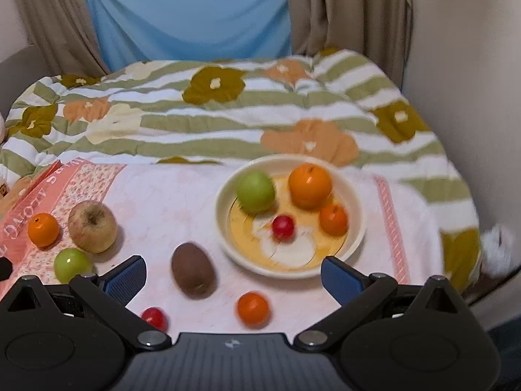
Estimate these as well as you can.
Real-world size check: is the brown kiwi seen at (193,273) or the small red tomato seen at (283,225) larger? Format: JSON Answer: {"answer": "brown kiwi"}
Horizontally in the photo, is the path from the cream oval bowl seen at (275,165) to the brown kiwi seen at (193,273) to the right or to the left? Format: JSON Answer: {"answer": "left"}
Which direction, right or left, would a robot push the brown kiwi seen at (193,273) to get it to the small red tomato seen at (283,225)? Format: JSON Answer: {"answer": "right"}
